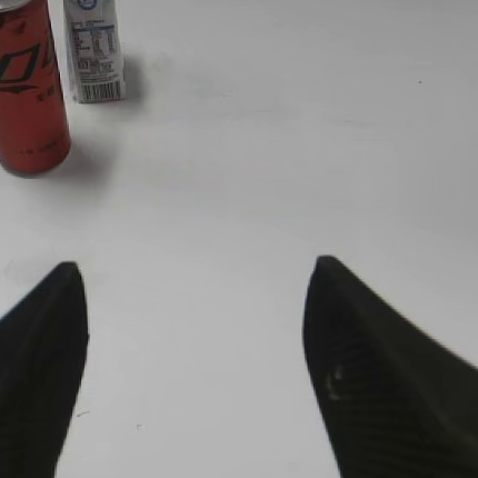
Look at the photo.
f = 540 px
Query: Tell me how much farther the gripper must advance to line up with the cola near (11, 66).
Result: 8.9in
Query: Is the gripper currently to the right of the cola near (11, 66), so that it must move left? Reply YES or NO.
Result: YES
